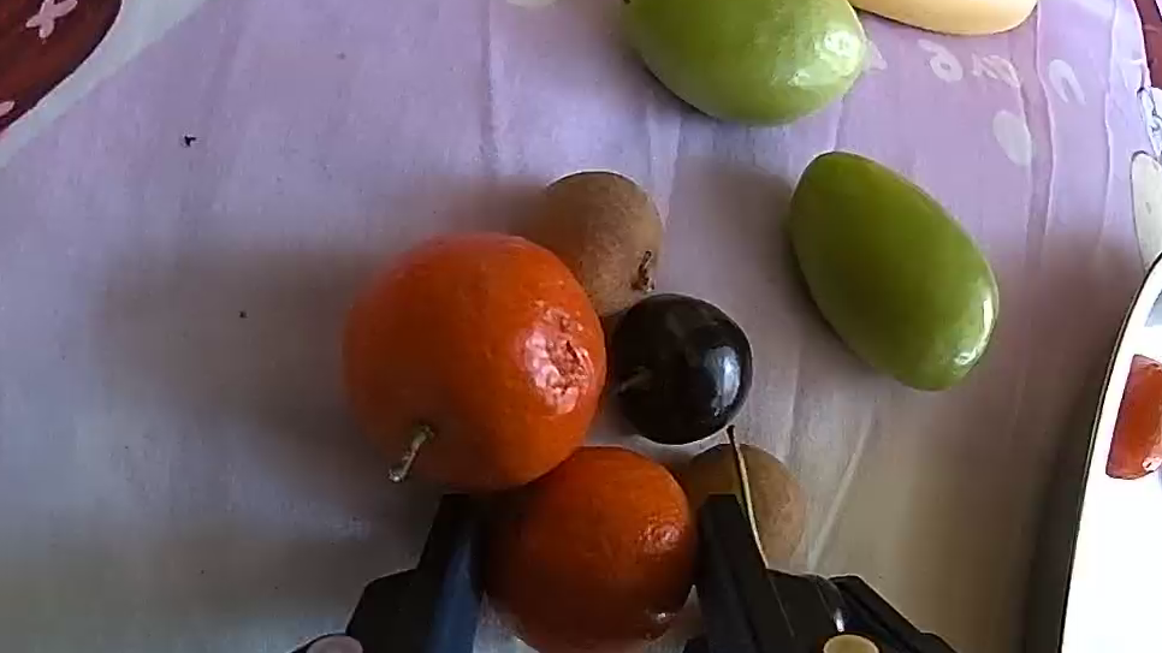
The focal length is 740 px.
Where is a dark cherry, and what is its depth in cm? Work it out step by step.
Position in the image: (682, 355)
Edges: (680, 296), (680, 444)
Size in the image = 444 - 296 = 148 px
Actual size ≈ 2.7 cm
Distance = focal length × actual size / size in the image = 740 × 2.7 / 148 = 13.5 cm
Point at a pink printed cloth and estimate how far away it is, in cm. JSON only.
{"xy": [47, 52], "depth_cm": 10.9}
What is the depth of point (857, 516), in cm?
15.3
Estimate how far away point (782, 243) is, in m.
0.157
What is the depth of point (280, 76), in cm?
12.4
